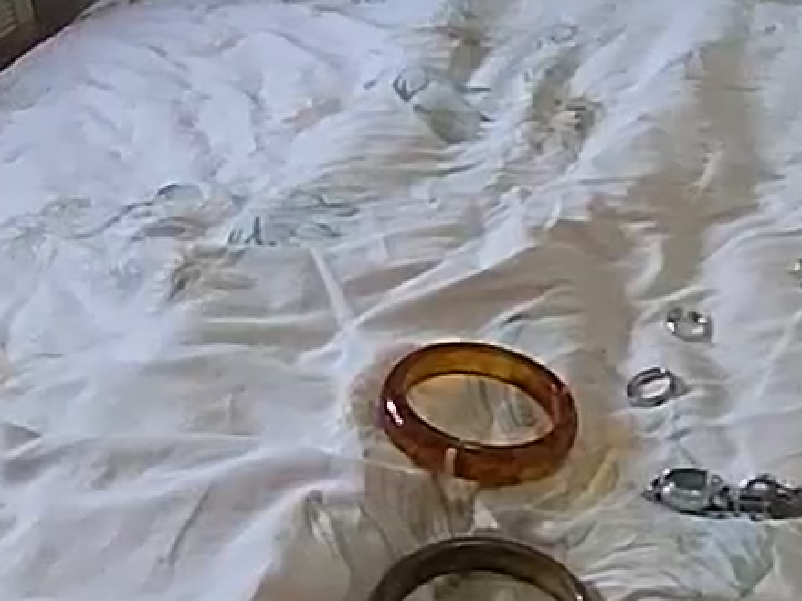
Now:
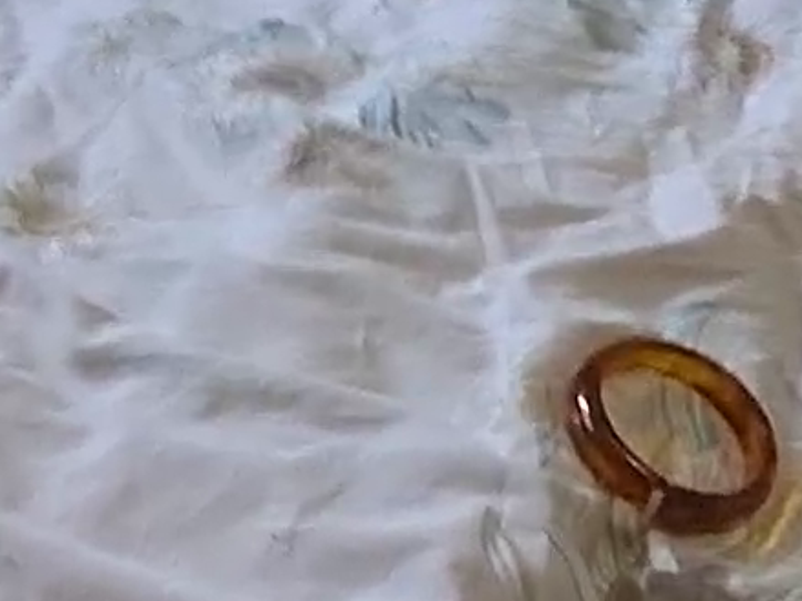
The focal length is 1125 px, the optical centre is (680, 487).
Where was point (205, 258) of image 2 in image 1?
[100, 371]
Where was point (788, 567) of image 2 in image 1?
[599, 507]
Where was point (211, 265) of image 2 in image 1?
[104, 375]
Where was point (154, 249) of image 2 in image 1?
[62, 375]
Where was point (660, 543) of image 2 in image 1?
[481, 504]
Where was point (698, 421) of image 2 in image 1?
[514, 406]
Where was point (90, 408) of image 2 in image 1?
[17, 502]
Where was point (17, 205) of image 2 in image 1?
out of view
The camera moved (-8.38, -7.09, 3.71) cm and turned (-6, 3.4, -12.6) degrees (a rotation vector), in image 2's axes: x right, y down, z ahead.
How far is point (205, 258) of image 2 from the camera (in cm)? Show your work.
In image 1: (100, 371)
Lens distortion: too large to triangulate
Depth ≈ 39.8 cm
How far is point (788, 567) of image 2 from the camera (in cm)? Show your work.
In image 1: (599, 507)
Lens distortion: small
Corrected for the turn = (599, 507) rotated by (6, -3.4, 12.6) degrees = (542, 364)
Disparity in x = 542 − 788 = -246 px
Pixels from centre = 542 − 680 = -138 px
Depth = (focal length × move right − pixels from centre × move ahead) / disparity = (1125 × (-8.38) − (-138) × 3.71) / (-246) = (-9427.5 − (-511.98)) / (-246) = -8915.52 / (-246) = 36.2 cm
